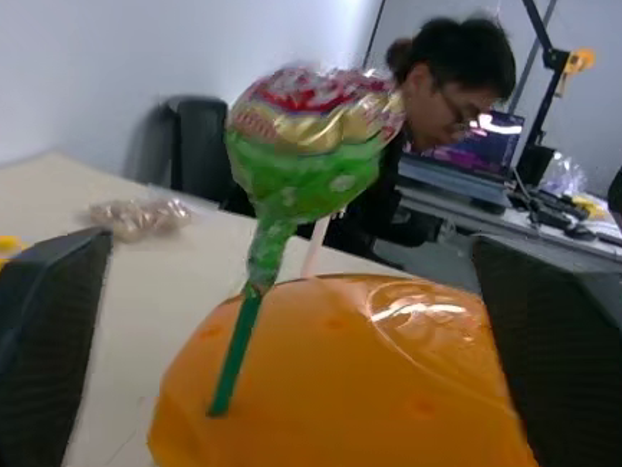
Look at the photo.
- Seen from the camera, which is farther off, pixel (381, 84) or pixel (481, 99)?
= pixel (481, 99)
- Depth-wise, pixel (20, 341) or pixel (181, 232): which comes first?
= pixel (20, 341)
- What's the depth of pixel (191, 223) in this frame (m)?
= 0.730
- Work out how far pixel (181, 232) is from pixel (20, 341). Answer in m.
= 0.649
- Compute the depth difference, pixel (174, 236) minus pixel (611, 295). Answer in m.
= 0.604
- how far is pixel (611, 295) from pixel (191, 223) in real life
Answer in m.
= 0.682
